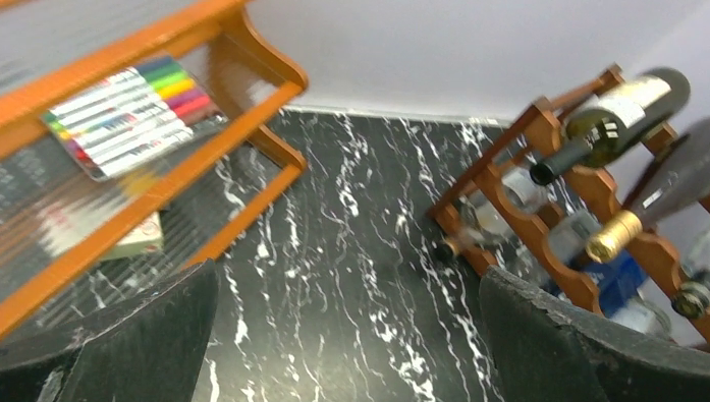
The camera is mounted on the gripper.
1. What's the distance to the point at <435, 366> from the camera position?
about 58.5cm
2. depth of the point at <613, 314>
about 66.5cm
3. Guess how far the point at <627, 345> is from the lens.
about 7.3cm
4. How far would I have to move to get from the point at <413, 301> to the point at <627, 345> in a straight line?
about 56.4cm
